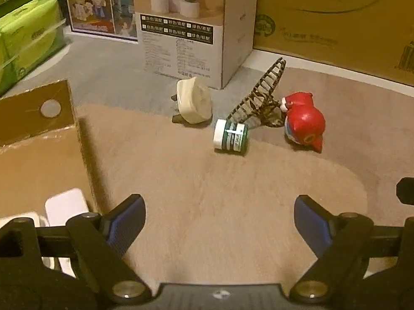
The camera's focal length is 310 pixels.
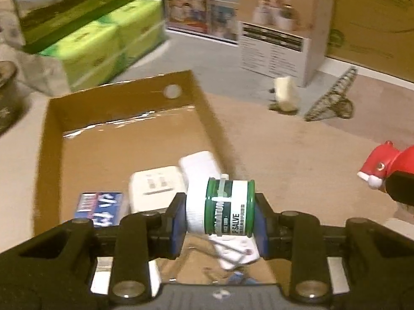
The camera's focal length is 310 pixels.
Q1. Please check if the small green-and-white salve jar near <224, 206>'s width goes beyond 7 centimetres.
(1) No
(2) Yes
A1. (1) No

